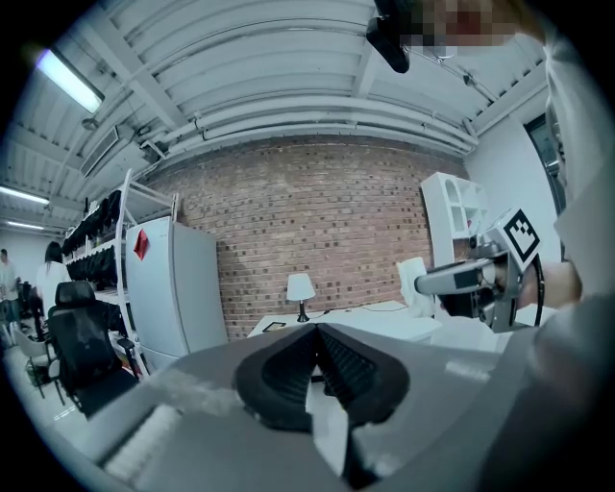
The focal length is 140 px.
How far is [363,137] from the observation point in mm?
1296

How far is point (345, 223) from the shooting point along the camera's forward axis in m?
1.237

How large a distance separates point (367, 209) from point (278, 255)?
2.944 ft

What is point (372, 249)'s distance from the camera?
122.7 cm

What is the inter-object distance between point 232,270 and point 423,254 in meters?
1.822

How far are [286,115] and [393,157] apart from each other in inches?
45.32

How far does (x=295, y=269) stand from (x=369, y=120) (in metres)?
1.559

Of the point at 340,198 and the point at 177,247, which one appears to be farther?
the point at 340,198

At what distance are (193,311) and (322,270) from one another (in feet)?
3.305

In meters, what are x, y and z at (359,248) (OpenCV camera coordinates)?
(0.437, 0.009, 1.227)

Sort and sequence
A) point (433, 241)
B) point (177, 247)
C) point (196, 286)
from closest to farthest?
point (177, 247) < point (196, 286) < point (433, 241)

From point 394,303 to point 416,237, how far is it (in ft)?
2.182

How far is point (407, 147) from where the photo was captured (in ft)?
4.233

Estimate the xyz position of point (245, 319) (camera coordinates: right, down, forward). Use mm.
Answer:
(-581, 654, 1172)

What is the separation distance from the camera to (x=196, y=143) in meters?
1.051

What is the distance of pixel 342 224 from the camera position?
48.70 inches

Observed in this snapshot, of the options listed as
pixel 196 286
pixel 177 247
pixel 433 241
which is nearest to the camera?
pixel 177 247

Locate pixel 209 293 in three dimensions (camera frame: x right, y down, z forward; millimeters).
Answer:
(-777, 360, 974)

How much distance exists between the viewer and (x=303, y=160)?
1271 mm

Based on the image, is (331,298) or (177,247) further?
(331,298)

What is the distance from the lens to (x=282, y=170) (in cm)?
126.2

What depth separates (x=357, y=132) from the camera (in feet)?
4.047
